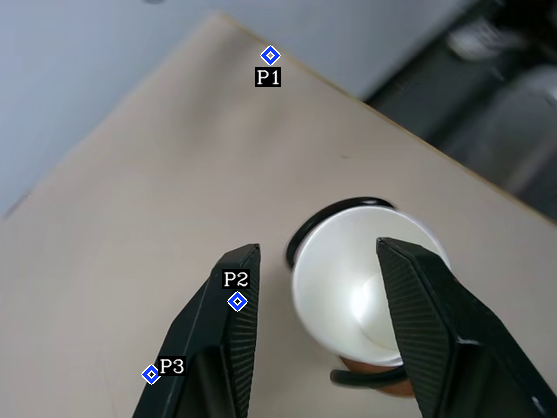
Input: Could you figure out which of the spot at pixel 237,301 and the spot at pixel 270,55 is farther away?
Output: The spot at pixel 270,55
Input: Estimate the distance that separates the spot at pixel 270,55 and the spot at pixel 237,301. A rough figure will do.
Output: Roughly 16 in
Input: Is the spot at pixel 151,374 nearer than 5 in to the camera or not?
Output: Yes
